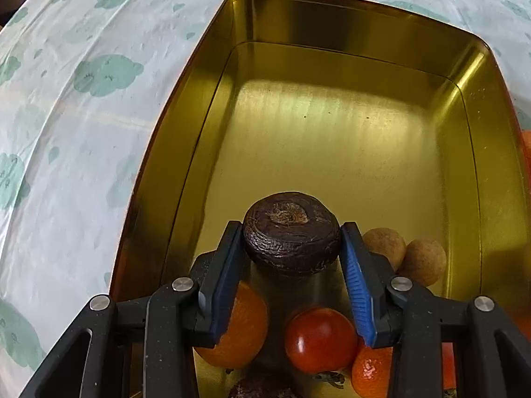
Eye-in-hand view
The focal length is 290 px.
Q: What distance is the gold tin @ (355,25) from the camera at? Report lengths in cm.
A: The depth is 17.1 cm.
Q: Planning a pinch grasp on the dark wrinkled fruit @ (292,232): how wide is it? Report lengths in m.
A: Around 0.039 m across.
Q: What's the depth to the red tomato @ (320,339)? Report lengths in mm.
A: Roughly 96 mm from the viewpoint.
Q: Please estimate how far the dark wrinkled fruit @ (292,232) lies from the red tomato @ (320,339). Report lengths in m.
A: 0.046 m or so.
